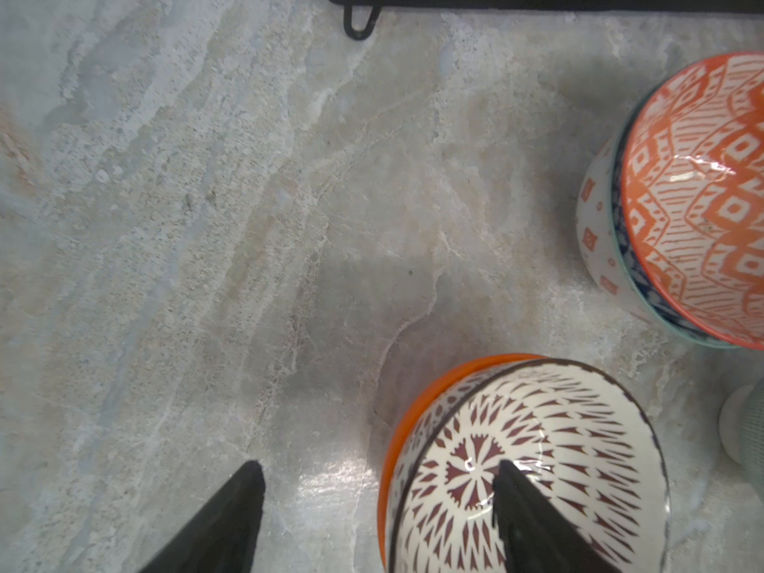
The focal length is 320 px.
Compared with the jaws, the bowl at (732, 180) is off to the right.
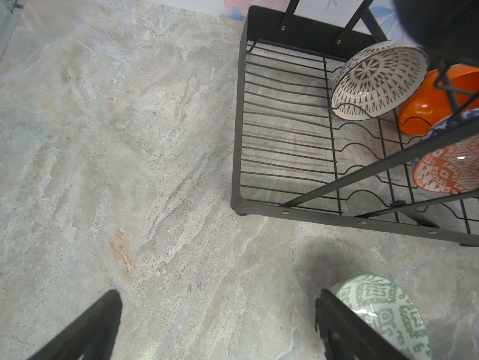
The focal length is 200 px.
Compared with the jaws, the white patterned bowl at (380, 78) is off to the right.
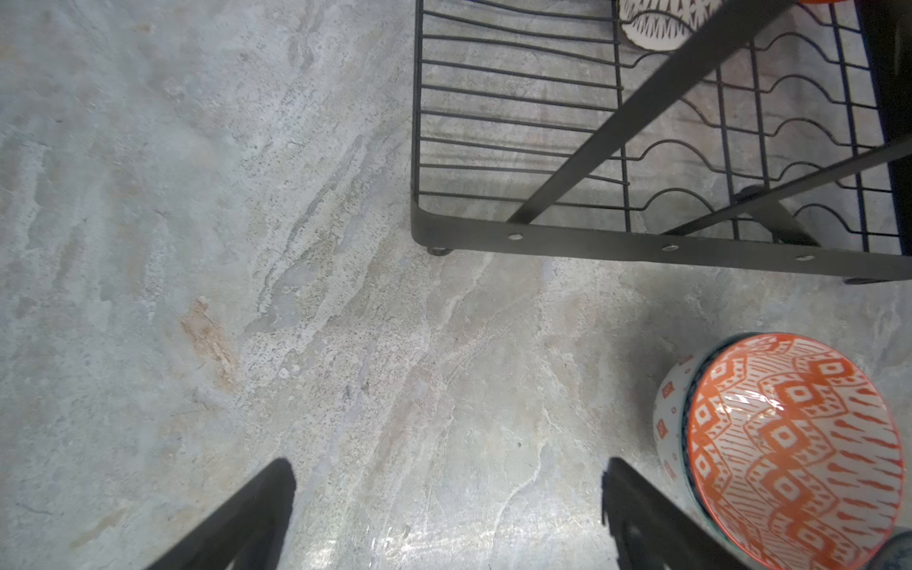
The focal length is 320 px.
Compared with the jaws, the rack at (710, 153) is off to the right.
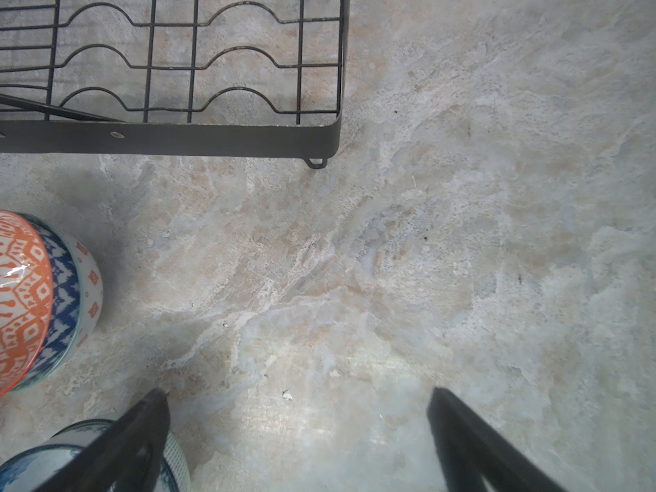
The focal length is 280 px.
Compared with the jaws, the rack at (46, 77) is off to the left.
